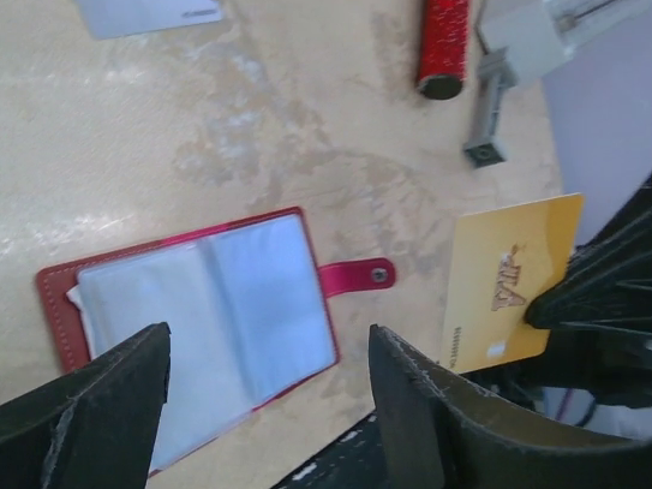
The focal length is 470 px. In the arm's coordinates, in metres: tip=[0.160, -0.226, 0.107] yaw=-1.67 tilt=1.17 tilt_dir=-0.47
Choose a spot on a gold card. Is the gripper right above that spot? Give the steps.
Gold card: pixel (510, 252)
Where the gripper would land: (139, 338)
Gap right in the image ~ 0.089 m
Gap up in the image ~ 0.032 m
Image right, in the arm's axes = (cos(yaw), sin(yaw)) = (cos(-1.67), sin(-1.67)) = (-0.099, -0.995)
Image up, in the arm's axes = (-sin(yaw), cos(yaw)) = (0.995, -0.099)
Move = gap right * image right + gap up * image up = 0.089 * (-0.099, -0.995) + 0.032 * (0.995, -0.099) = (0.023, -0.092) m
New position = tip + move = (0.160, -0.226) + (0.023, -0.092) = (0.183, -0.318) m
Distance to move = sqrt(0.023**2 + (-0.092)**2) = 0.095 m
Lined up (within 0.02 m)? 0.095 >= 0.02, so no
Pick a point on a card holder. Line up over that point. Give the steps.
Card holder: pixel (239, 288)
Where the gripper would land: (139, 338)
Gap right in the image ~ 0.050 m
Gap up in the image ~ 0.026 m
Image right, in the arm's axes = (cos(yaw), sin(yaw)) = (cos(-1.67), sin(-1.67)) = (-0.099, -0.995)
Image up, in the arm's axes = (-sin(yaw), cos(yaw)) = (0.995, -0.099)
Move = gap right * image right + gap up * image up = 0.050 * (-0.099, -0.995) + 0.026 * (0.995, -0.099) = (0.021, -0.052) m
New position = tip + move = (0.160, -0.226) + (0.021, -0.052) = (0.181, -0.278) m
Distance to move = sqrt(0.021**2 + (-0.052)**2) = 0.056 m
Lined up already (within 0.02 m)? 0.056 >= 0.02, so no
